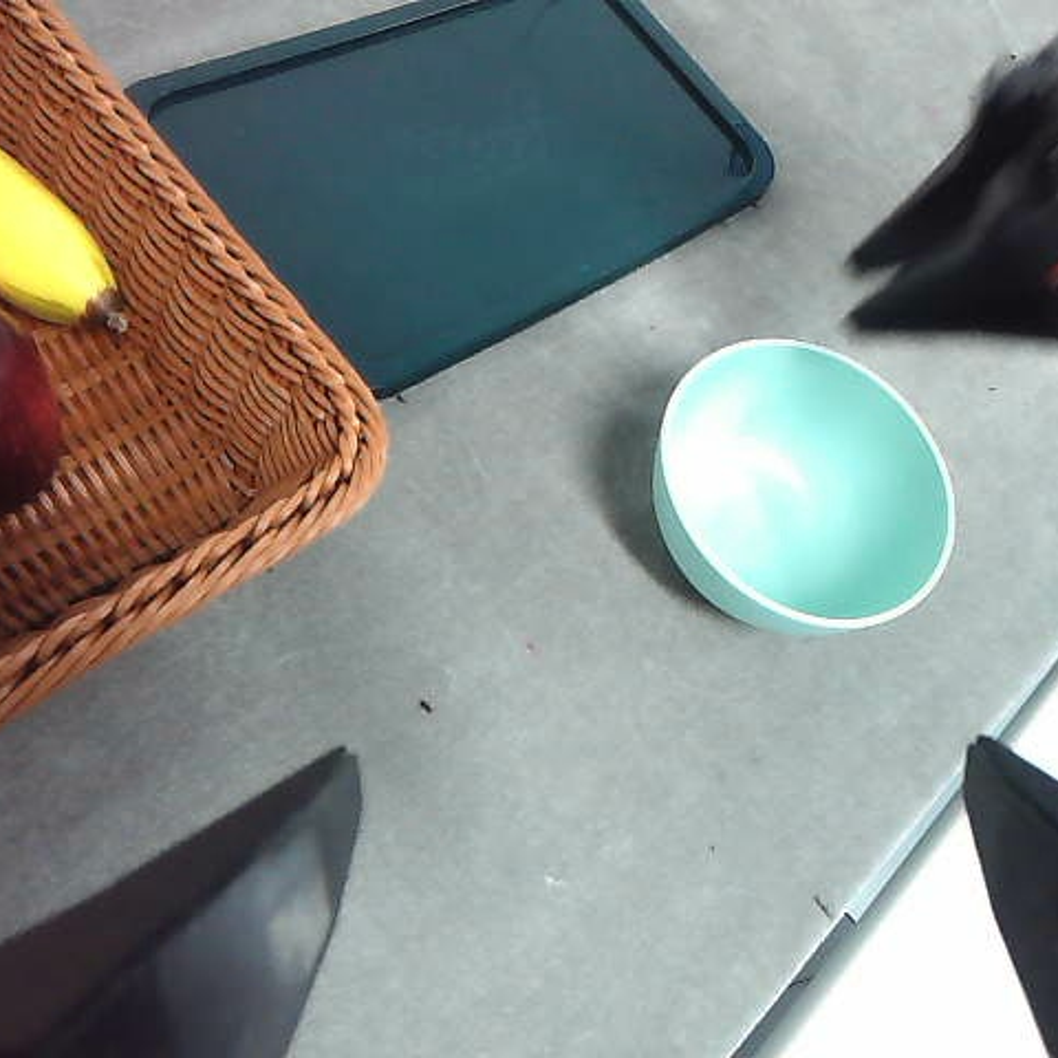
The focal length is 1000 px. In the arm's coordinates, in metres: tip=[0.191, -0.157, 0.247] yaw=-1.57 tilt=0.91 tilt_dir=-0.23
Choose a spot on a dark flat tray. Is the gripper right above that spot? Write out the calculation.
Dark flat tray: pixel (455, 166)
Going straight down, the gripper lands at: (466, 976)
Gap right in the picture ≈ -0.038 m
Gap up in the picture ≈ 0.323 m
Picture right, in the arm's axes = (cos(yaw), sin(yaw)) = (cos(-1.57), sin(-1.57)) = (0.001, -1.000)
Picture up, in the arm's axes = (-sin(yaw), cos(yaw)) = (1.000, 0.001)
Move = gap right · picture right + gap up · picture up = -0.038 · (0.001, -1.000) + 0.323 · (1.000, 0.001) = (0.323, 0.038) m
Target = tip + move = (0.191, -0.157) + (0.323, 0.038) = (0.514, -0.119) m
Distance to move = √(0.323² + 0.038²) = 0.325 m
Lined up (within 0.02 m)? 0.325 ≥ 0.02, so no
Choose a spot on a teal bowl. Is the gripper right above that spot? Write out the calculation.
Teal bowl: pixel (803, 488)
Going straight down, the gripper lands at: (466, 976)
Gap right in the picture ≈ 0.128 m
Gap up in the picture ≈ 0.200 m
Picture right, in the arm's axes = (cos(yaw), sin(yaw)) = (cos(-1.57), sin(-1.57)) = (0.001, -1.000)
Picture up, in the arm's axes = (-sin(yaw), cos(yaw)) = (1.000, 0.001)
Move = gap right · picture right + gap up · picture up = 0.128 · (0.001, -1.000) + 0.200 · (1.000, 0.001) = (0.200, -0.128) m
Target = tip + move = (0.191, -0.157) + (0.200, -0.128) = (0.391, -0.285) m
Distance to move = √(0.200² + (-0.128)²) = 0.237 m
Lined up (within 0.02 m)? 0.237 ≥ 0.02, so no
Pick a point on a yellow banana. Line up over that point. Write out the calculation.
Yellow banana: pixel (25, 234)
Going straight down, the gripper lands at: (466, 976)
Gap right in the picture ≈ -0.162 m
Gap up in the picture ≈ 0.200 m
Picture right, in the arm's axes = (cos(yaw), sin(yaw)) = (cos(-1.57), sin(-1.57)) = (0.001, -1.000)
Picture up, in the arm's axes = (-sin(yaw), cos(yaw)) = (1.000, 0.001)
Move = gap right · picture right + gap up · picture up = -0.162 · (0.001, -1.000) + 0.200 · (1.000, 0.001) = (0.200, 0.162) m
Target = tip + move = (0.191, -0.157) + (0.200, 0.162) = (0.391, 0.005) m
Distance to move = √(0.200² + 0.162²) = 0.257 m
Lined up before moving (within 0.02 m)? 0.257 ≥ 0.02, so no
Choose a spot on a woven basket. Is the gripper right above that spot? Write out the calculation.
Woven basket: pixel (210, 441)
Going straight down, the gripper lands at: (466, 976)
Gap right in the picture ≈ -0.106 m
Gap up in the picture ≈ 0.164 m
Picture right, in the arm's axes = (cos(yaw), sin(yaw)) = (cos(-1.57), sin(-1.57)) = (0.001, -1.000)
Picture up, in the arm's axes = (-sin(yaw), cos(yaw)) = (1.000, 0.001)
Move = gap right · picture right + gap up · picture up = -0.106 · (0.001, -1.000) + 0.164 · (1.000, 0.001) = (0.164, 0.106) m
Target = tip + move = (0.191, -0.157) + (0.164, 0.106) = (0.355, -0.051) m
Distance to move = √(0.164² + 0.106²) = 0.195 m
Lined up (within 0.02 m)? 0.195 ≥ 0.02, so no
